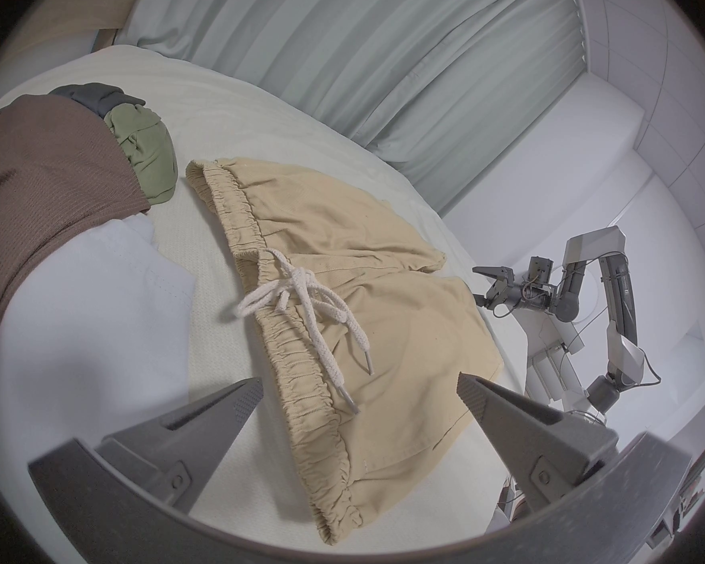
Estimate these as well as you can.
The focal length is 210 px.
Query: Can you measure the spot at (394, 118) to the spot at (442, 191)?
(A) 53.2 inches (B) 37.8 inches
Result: B
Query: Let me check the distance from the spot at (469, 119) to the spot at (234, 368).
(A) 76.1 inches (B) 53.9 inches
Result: A
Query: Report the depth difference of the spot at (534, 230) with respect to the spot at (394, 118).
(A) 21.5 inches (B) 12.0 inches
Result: A
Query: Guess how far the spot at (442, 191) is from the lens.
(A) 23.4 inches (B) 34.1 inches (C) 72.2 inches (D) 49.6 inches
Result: C
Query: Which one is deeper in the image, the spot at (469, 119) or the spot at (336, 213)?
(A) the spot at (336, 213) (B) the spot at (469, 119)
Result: B
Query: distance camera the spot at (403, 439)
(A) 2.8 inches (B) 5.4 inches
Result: B
